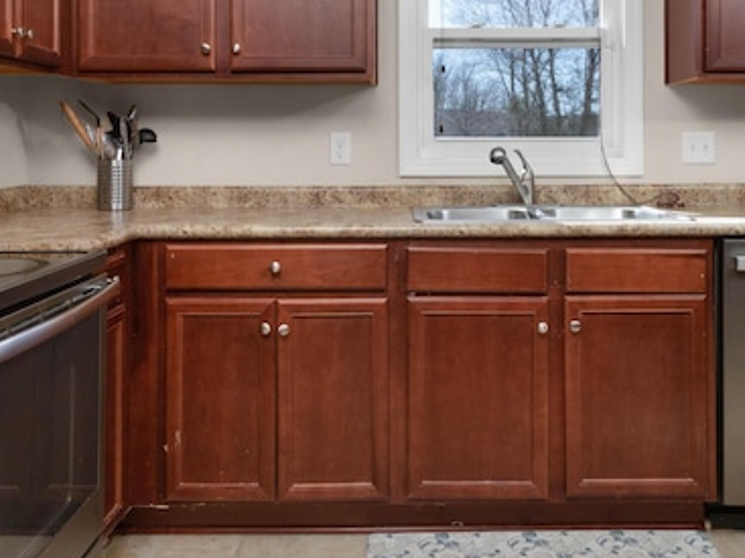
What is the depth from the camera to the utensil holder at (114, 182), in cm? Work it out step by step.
Edges: (114, 158), (114, 212)
True size parallel to the image plane ≈ 18.6 cm
Apparent size = 212 − 158 = 54 px
Focal length ≈ 810 px
Distance from the camera = focal length × true size ÷ apparent size = 810 × 18.6 ÷ 54 = 279.0 cm
